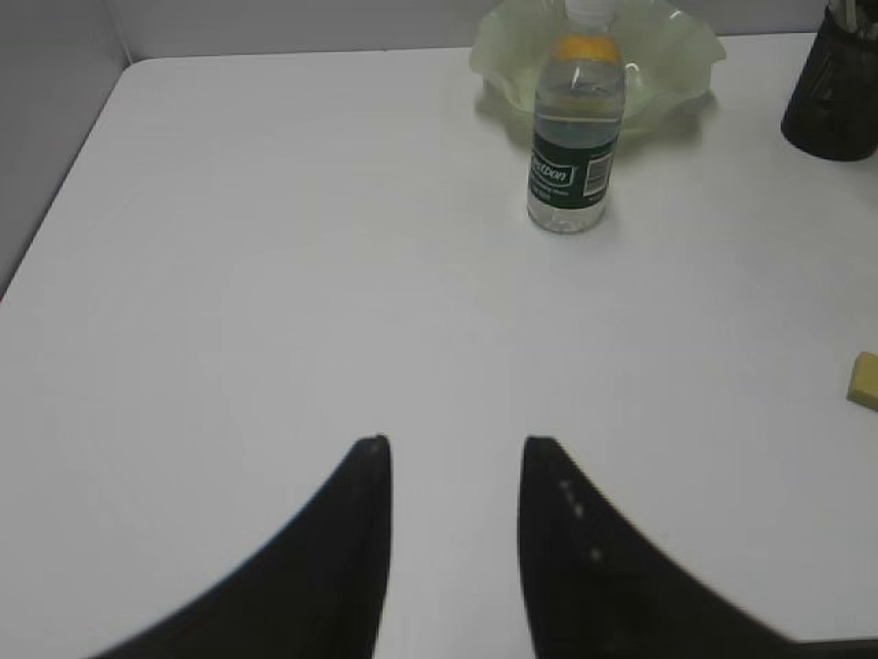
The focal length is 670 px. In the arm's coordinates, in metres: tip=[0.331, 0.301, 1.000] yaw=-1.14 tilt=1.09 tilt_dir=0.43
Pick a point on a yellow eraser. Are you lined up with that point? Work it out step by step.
Yellow eraser: at (864, 383)
Spot straight below the gripper: below the image
Gap right in the image ≈ 0.246 m
Gap up in the image ≈ 0.174 m
Image right, in the arm's axes = (cos(yaw), sin(yaw)) = (cos(-1.14), sin(-1.14)) = (0.418, -0.909)
Image up, in the arm's axes = (-sin(yaw), cos(yaw)) = (0.909, 0.418)
Move = gap right * image right + gap up * image up = 0.246 * (0.418, -0.909) + 0.174 * (0.909, 0.418) = (0.261, -0.151) m
New position = tip + move = (0.331, 0.301) + (0.261, -0.151) = (0.592, 0.150) m
Length of the move = sqrt(0.261^2 + (-0.151)^2) = 0.302 m
Lined up (within 0.02 m)? 0.302 >= 0.02, so no
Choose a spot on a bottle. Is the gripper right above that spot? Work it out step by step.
Bottle: at (580, 88)
Spot straight below the gripper: below the image
Gap right in the image ≈ 0.084 m
Gap up in the image ≈ 0.324 m
Image right, in the arm's axes = (cos(yaw), sin(yaw)) = (cos(-1.14), sin(-1.14)) = (0.418, -0.909)
Image up, in the arm's axes = (-sin(yaw), cos(yaw)) = (0.909, 0.418)
Move = gap right * image right + gap up * image up = 0.084 * (0.418, -0.909) + 0.324 * (0.909, 0.418) = (0.330, 0.059) m
New position = tip + move = (0.331, 0.301) + (0.330, 0.059) = (0.661, 0.360) m
Length of the move = sqrt(0.330^2 + 0.059^2) = 0.335 m
Lined up (within 0.02 m)? 0.335 >= 0.02, so no
